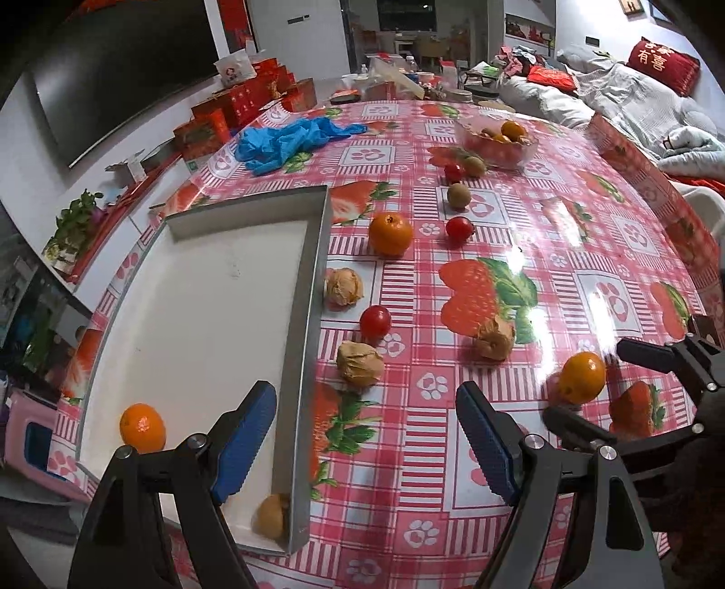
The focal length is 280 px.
From where the picture was taken, the tray at 313,289 is about 18.4 cm away.
The point at 370,230 has a depth from the camera of 22.4 cm.
Along the camera's viewing axis, the point at 319,266 is 20.4 cm out.
For the point at 344,470 versus the point at 182,275, the deeper object is the point at 182,275.
